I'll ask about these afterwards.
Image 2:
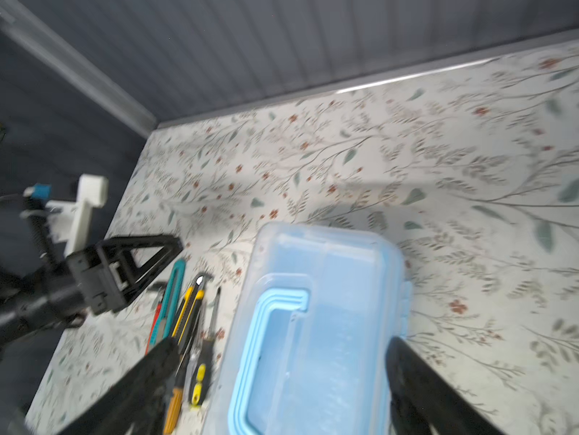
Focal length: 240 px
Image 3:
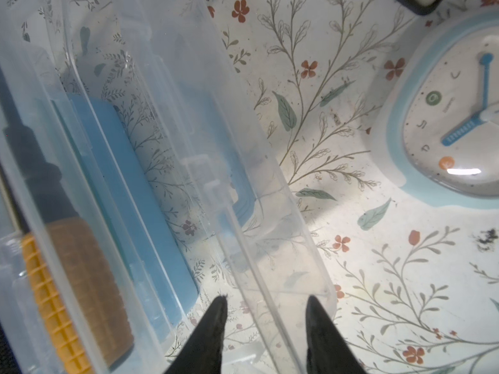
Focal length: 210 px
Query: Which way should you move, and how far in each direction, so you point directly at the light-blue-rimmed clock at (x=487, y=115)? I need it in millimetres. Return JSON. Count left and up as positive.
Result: {"left_mm": -123, "up_mm": 67}
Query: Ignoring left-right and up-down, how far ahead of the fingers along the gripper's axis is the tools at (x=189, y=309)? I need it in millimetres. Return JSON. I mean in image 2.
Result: {"answer_mm": 243}
